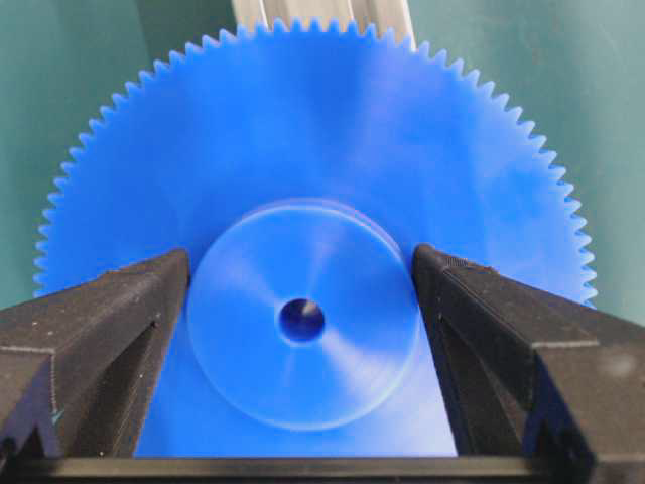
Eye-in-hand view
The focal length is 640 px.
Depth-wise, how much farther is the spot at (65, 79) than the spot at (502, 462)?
Approx. 7.3 inches.
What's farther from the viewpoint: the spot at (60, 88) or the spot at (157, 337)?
The spot at (60, 88).
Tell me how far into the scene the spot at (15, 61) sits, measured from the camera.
Approx. 10.7 inches.
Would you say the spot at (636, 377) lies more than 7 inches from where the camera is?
No.
